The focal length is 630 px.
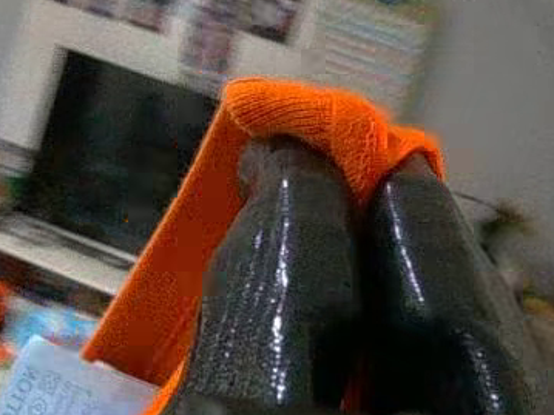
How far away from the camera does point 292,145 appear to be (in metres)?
0.081

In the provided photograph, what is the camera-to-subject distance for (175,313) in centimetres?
11.5

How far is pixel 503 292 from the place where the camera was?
75 millimetres

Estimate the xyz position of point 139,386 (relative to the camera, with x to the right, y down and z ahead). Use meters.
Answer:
(-0.023, 0.029, 0.107)

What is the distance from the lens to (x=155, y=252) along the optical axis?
119 millimetres

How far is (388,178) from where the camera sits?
7.7 centimetres

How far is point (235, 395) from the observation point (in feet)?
0.250

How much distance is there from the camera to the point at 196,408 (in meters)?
0.068

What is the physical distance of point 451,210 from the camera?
0.077m

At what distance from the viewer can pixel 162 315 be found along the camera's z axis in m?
0.114
